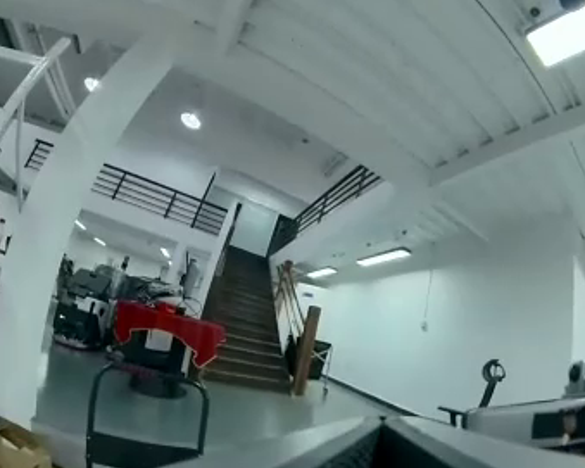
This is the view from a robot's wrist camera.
Q: Range to the surface at 332,308?
a: 568 centimetres b: 2522 centimetres c: 5315 centimetres d: 1197 centimetres
A: a
Q: Could you tell me how far apart the surface at 471,385 and the surface at 565,199 really are?
a: 227 centimetres b: 497 centimetres
A: a
Q: In terms of distance to the camera, which is greater: the surface at 577,190 or the surface at 428,380?
a: the surface at 577,190 b: the surface at 428,380
A: b
Q: I'm wondering how far the surface at 577,190 is from the surface at 428,380.
a: 64 centimetres b: 280 centimetres c: 133 centimetres d: 30 centimetres
A: b
Q: Q: distance between the surface at 337,391 and the surface at 439,354?
a: 115 centimetres b: 193 centimetres
A: b
Q: Can you tell how far the surface at 337,391 is from the camera?
a: 182 centimetres b: 375 centimetres
A: b
